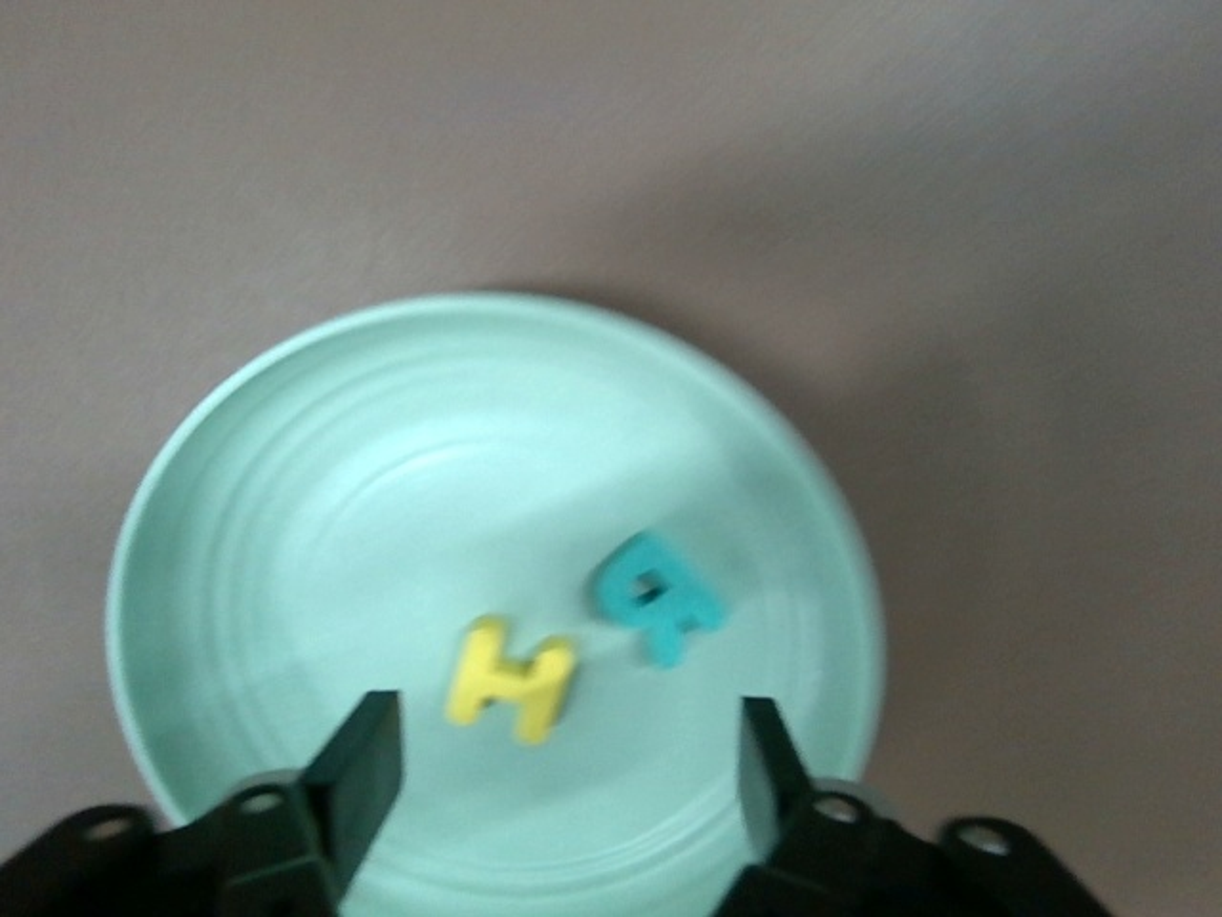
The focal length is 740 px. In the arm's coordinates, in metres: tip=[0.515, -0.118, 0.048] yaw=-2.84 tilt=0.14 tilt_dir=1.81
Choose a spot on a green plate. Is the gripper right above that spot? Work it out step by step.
Green plate: pixel (434, 463)
Where the gripper would land: (581, 648)
Error right in the picture ≈ -0.037 m
Error up in the picture ≈ 0.055 m
Picture right, in the arm's axes = (cos(yaw), sin(yaw)) = (cos(-2.84), sin(-2.84)) = (-0.955, -0.297)
Picture up, in the arm's axes = (-sin(yaw), cos(yaw)) = (0.297, -0.955)
Move = error right × picture right + error up × picture up = -0.037 × (-0.955, -0.297) + 0.055 × (0.297, -0.955) = (0.052, -0.042) m
New position = tip + move = (0.515, -0.118) + (0.052, -0.042) = (0.567, -0.160) m
Distance to move = √(0.052² + (-0.042)²) = 0.067 m
Lined up (within 0.02 m)? 0.067 ≥ 0.02, so no
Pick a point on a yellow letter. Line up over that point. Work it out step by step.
Yellow letter: pixel (485, 677)
Where the gripper would land: (581, 648)
Error right in the picture ≈ -0.027 m
Error up in the picture ≈ -0.005 m
Picture right, in the arm's axes = (cos(yaw), sin(yaw)) = (cos(-2.84), sin(-2.84)) = (-0.955, -0.297)
Picture up, in the arm's axes = (-sin(yaw), cos(yaw)) = (0.297, -0.955)
Move = error right × picture right + error up × picture up = -0.027 × (-0.955, -0.297) + (-0.005) × (0.297, -0.955) = (0.024, 0.013) m
New position = tip + move = (0.515, -0.118) + (0.024, 0.013) = (0.539, -0.105) m
Distance to move = √(0.024² + 0.013²) = 0.027 m
Already lined up (within 0.02 m)? 0.027 ≥ 0.02, so no
